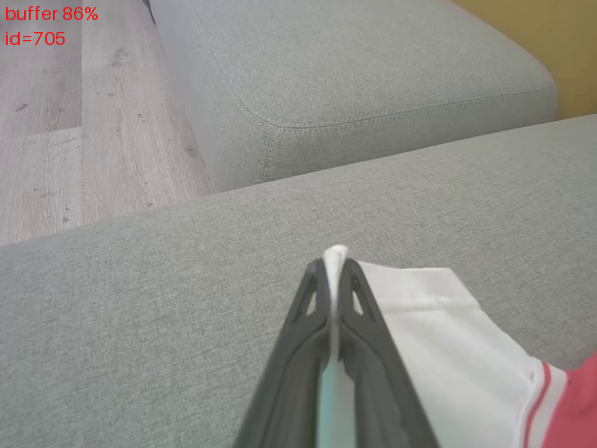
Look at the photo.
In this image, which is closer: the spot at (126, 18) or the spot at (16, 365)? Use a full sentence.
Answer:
Comparing the spot at (126, 18) and the spot at (16, 365), the smaller distance from the camera belongs to the spot at (16, 365).
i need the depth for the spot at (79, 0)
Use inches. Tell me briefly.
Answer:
The depth of the spot at (79, 0) is 60.2 inches.
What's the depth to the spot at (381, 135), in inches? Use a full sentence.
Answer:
The range from the camera to the spot at (381, 135) is 17.3 inches.
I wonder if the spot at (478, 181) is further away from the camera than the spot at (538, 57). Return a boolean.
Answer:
false
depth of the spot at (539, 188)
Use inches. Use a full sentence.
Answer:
Seen from the camera, the spot at (539, 188) lies at a depth of 11.2 inches.
